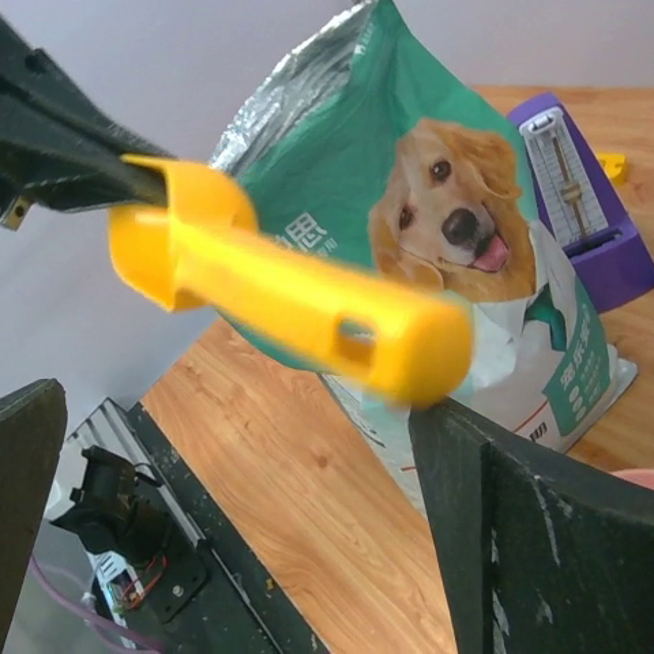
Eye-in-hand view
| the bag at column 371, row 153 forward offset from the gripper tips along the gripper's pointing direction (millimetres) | 204 |
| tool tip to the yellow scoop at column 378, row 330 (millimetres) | 46 |
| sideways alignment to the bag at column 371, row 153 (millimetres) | right: 69 |
